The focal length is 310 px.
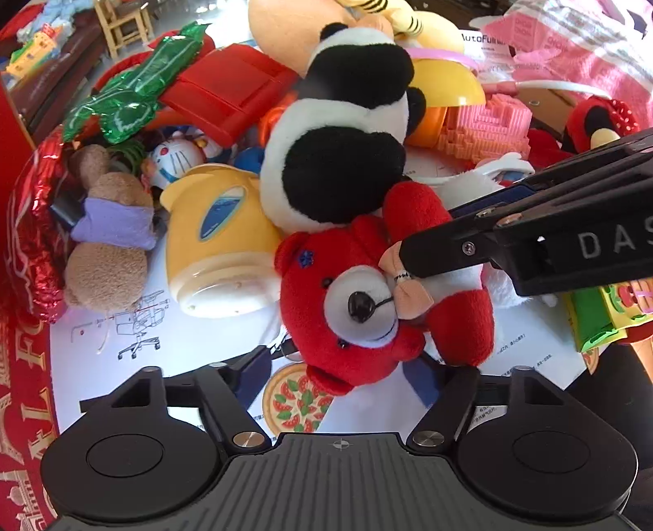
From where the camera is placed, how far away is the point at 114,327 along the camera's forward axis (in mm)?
168

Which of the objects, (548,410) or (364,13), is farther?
(364,13)

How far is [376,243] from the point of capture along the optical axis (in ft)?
0.405

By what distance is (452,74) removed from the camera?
18.4 centimetres

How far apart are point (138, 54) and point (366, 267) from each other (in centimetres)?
31.8

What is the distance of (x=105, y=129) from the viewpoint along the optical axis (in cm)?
12.2

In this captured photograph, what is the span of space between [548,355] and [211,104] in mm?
287

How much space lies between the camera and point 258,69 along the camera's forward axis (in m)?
0.195

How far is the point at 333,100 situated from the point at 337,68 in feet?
0.078

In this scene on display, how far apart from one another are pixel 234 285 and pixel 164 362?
0.077 m

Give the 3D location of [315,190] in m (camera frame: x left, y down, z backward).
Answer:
(0.005, -0.033, -0.134)

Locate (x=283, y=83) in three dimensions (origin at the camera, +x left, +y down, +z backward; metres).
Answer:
(0.034, -0.141, -0.205)

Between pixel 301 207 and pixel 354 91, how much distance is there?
0.217 ft

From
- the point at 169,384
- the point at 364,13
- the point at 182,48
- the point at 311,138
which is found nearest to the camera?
the point at 169,384

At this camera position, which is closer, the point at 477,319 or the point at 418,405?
the point at 477,319

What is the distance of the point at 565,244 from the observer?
0.045 metres

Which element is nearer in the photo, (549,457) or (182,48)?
(549,457)

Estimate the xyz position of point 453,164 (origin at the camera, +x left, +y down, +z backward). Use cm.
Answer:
(-10.6, -8.6, -23.2)

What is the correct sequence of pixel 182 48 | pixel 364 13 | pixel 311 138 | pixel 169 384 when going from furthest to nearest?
pixel 364 13 > pixel 182 48 > pixel 311 138 > pixel 169 384

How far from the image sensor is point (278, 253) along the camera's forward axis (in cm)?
14.4

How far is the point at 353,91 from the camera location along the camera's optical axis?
13.5cm

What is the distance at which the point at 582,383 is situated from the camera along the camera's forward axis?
15.2 cm

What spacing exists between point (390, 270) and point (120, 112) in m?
0.171
